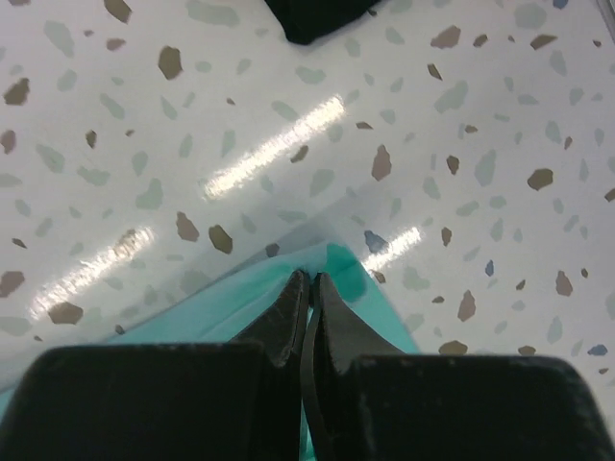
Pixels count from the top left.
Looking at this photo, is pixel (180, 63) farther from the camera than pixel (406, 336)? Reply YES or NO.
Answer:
NO.
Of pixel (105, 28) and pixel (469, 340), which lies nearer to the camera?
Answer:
Pixel (105, 28).
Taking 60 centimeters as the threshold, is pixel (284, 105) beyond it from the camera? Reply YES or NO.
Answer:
NO.
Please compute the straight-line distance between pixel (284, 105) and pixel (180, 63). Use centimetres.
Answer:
6.8 centimeters.
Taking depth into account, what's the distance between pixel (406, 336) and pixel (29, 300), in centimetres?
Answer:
25.3 centimeters.
